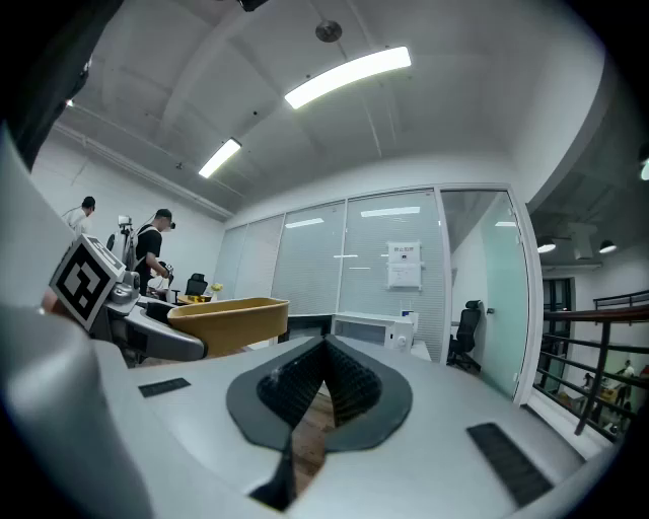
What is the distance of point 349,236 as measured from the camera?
1746mm

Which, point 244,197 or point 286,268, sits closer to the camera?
point 286,268

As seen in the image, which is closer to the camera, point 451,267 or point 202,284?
point 451,267

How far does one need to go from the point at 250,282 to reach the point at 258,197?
5.927 feet

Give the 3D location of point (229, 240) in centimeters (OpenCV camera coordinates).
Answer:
(-213.6, -44.0, 308.5)

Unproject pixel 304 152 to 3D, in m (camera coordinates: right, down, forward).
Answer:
(-0.376, -1.957, 2.431)

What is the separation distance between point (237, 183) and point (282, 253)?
264.3 centimetres

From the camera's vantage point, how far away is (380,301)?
55.82 inches

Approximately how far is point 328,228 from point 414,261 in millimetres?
1073

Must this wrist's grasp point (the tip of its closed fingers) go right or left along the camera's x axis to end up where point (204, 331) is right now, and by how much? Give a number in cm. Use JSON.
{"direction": "left", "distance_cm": 12.1}

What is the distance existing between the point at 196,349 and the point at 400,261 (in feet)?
5.142

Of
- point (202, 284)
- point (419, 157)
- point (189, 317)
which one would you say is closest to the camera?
point (189, 317)

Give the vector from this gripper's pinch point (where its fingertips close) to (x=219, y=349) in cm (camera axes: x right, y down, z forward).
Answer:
(-11.1, 4.6, 3.0)

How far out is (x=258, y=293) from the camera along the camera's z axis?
2235mm

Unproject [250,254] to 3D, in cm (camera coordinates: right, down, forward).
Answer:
(-131.4, -9.7, 254.8)

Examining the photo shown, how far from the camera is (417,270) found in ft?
4.340

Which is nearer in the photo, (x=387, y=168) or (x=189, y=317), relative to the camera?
(x=189, y=317)

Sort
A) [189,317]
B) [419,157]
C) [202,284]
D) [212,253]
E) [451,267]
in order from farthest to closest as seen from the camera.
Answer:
1. [212,253]
2. [202,284]
3. [419,157]
4. [451,267]
5. [189,317]

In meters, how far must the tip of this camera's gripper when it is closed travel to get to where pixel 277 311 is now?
0.117

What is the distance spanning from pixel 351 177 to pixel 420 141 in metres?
1.121

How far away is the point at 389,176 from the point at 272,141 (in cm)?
214.0

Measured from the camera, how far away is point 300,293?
1.865 m

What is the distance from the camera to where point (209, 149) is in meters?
2.198

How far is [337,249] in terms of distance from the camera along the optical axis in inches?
70.01

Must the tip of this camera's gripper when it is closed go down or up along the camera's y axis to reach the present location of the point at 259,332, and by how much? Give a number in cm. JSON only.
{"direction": "down", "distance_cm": 4.2}

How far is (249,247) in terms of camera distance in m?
2.618

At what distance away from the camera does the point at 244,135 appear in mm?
2015
